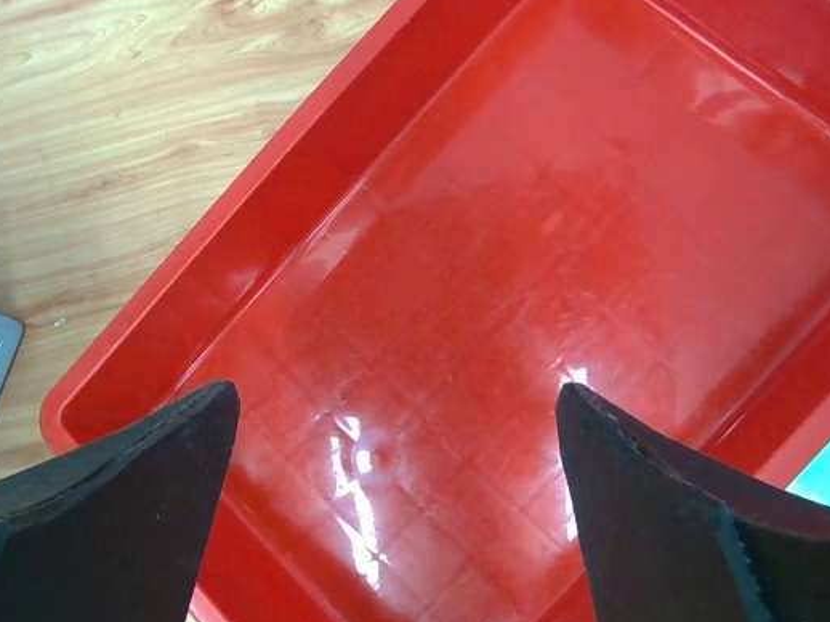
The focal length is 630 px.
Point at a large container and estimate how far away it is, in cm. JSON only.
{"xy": [635, 167], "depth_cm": 36.6}
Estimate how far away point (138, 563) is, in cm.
9.9
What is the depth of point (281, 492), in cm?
38.0
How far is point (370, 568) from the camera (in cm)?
36.6
